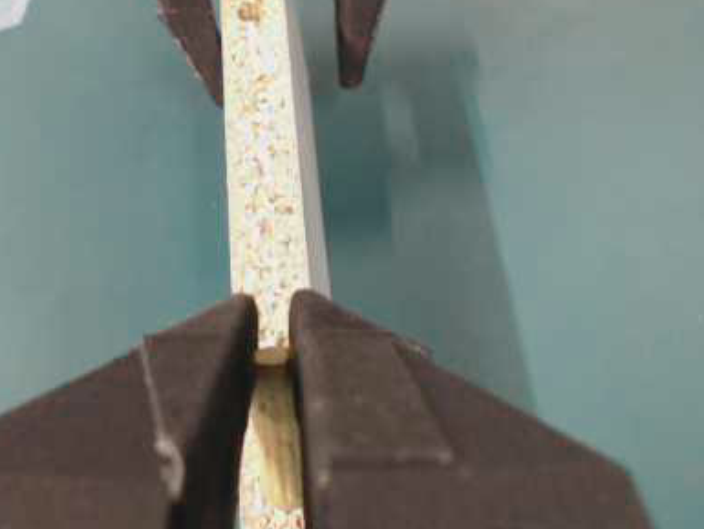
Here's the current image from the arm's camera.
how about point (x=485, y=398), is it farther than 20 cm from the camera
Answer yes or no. no
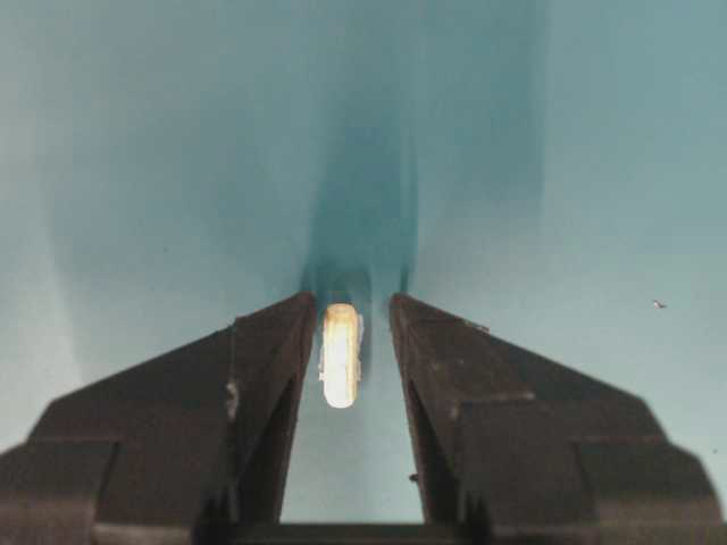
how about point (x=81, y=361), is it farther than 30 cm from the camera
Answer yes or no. no
